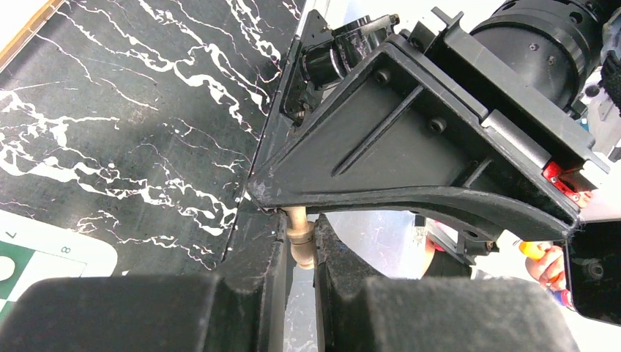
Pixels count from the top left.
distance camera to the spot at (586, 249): 14cm
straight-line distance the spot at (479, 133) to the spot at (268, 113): 34cm
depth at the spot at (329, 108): 13cm
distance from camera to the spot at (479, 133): 12cm
